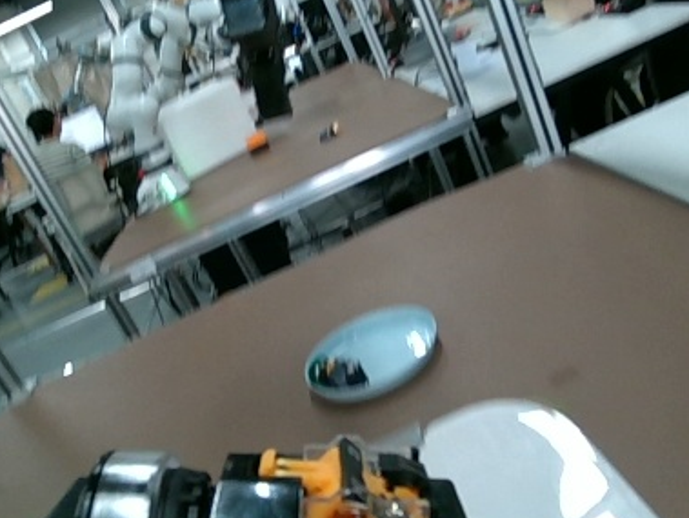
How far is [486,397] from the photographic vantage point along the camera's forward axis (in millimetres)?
773

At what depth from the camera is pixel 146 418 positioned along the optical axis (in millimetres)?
1064

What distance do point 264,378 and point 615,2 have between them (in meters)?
2.09

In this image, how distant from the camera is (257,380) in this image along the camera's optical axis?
102.7 centimetres

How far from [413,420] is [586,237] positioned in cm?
41.3

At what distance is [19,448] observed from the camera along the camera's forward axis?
1162mm

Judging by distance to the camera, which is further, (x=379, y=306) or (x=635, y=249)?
(x=379, y=306)

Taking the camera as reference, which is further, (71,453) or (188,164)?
(188,164)

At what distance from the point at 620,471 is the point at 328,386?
1.277 feet

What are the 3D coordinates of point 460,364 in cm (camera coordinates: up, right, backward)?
(-12.7, 13.9, -85.3)

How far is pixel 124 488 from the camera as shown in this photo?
0.13 meters

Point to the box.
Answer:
(582, 517)

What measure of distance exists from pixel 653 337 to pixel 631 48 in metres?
1.60

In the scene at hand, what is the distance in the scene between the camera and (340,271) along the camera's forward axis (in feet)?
4.21

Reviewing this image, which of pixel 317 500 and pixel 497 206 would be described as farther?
pixel 497 206

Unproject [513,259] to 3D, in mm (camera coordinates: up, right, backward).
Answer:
(0, 249, -1052)

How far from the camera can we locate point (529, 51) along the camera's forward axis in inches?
52.40

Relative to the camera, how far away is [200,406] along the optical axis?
102.7 cm
